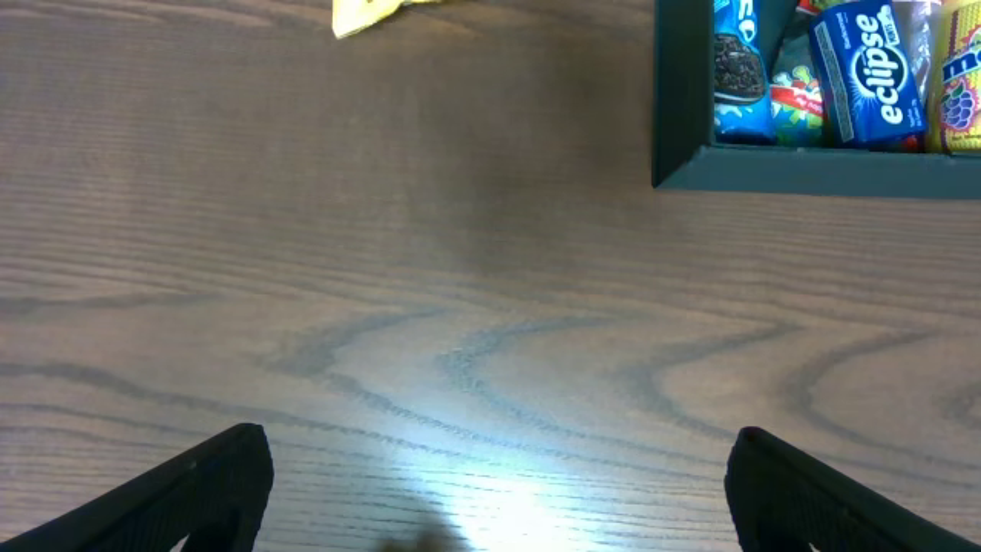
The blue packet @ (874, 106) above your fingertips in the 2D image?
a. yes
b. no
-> a
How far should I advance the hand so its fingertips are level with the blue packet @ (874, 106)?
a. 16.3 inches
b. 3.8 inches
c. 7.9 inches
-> c
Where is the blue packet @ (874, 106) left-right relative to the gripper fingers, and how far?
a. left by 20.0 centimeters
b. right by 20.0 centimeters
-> b
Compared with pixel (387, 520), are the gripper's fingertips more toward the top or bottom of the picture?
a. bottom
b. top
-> b
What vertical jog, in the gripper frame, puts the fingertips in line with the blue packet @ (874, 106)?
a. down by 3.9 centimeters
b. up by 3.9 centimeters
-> b
